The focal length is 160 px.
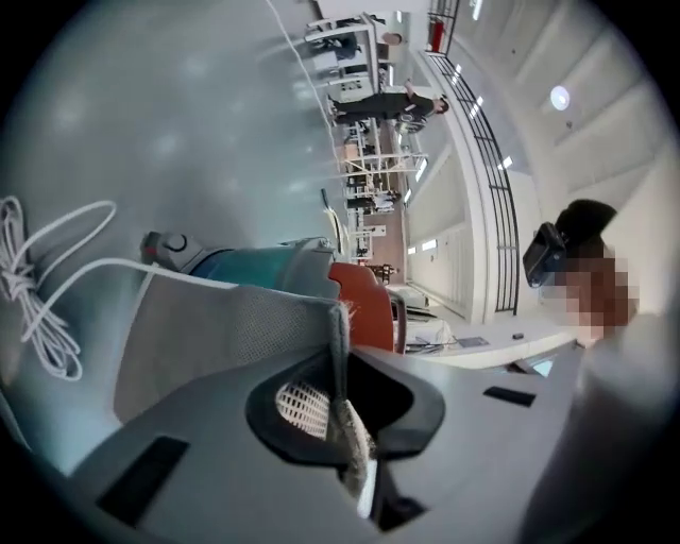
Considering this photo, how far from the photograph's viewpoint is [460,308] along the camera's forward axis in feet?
9.439

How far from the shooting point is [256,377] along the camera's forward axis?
0.201 feet

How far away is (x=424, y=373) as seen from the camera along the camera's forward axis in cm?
5.8

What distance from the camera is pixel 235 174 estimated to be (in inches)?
15.97

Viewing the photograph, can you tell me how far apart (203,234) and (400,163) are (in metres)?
3.847

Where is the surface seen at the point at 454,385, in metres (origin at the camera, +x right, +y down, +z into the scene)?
(0.045, 0.044, 0.046)

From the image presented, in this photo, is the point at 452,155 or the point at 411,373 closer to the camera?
the point at 411,373

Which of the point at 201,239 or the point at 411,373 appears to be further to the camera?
the point at 201,239

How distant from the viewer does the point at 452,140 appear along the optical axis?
238.6cm

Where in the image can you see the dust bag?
(213, 328)

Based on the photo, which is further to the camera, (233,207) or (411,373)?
(233,207)

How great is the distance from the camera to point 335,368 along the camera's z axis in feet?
0.306

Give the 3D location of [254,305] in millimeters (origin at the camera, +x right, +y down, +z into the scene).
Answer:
(-61, 25, 108)

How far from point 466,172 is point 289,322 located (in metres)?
3.858

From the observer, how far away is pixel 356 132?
111.83 inches

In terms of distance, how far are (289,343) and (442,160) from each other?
15.456 ft

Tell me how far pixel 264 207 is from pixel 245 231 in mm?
149

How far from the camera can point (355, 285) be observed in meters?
0.178
